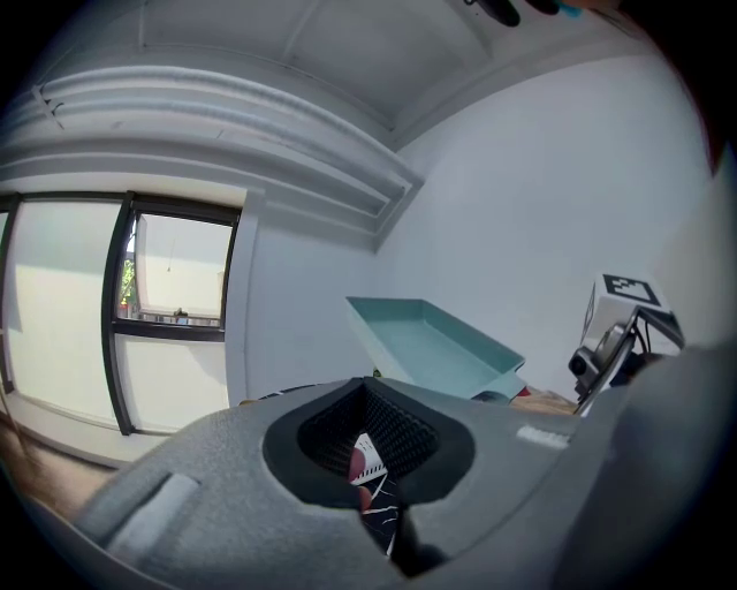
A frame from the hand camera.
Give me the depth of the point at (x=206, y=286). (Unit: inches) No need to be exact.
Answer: The point at (x=206, y=286) sits about 40 in away.
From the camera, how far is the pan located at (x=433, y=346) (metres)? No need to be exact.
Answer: Roughly 0.24 m from the viewpoint.
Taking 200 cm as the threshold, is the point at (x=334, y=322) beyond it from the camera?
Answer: No
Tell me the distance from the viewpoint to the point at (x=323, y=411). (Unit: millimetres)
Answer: 63 mm from the camera.
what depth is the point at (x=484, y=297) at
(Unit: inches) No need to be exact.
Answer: Approximately 30 in.
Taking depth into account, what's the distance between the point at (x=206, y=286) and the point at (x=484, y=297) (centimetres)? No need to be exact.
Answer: Just about 180 cm.
